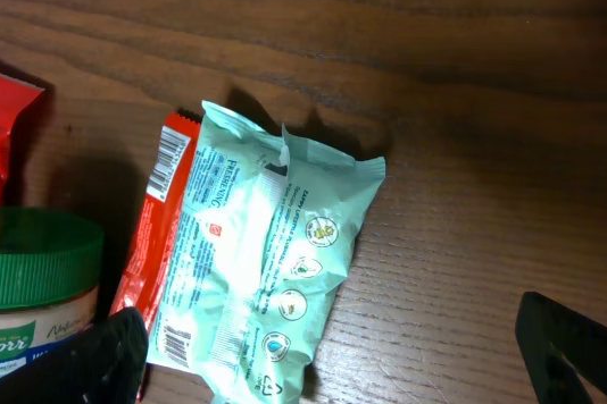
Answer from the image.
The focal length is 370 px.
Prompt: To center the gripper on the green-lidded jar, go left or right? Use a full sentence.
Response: For alignment with the green-lidded jar, the direction of travel is left.

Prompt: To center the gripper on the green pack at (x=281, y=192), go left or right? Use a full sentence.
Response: For alignment with the green pack, the direction of travel is left.

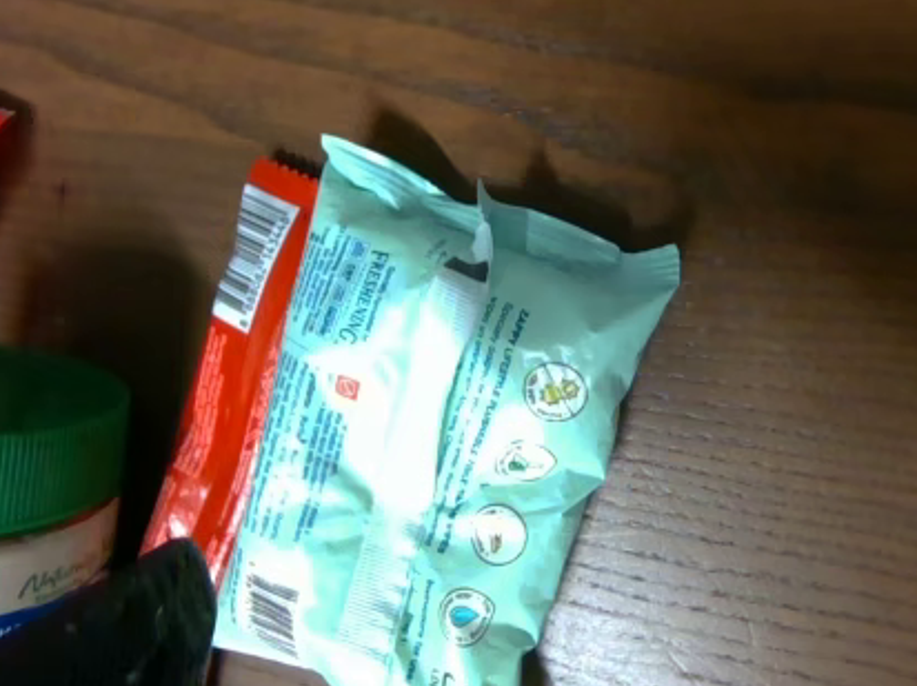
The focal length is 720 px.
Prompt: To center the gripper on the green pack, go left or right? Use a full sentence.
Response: For alignment with the green pack, the direction of travel is left.

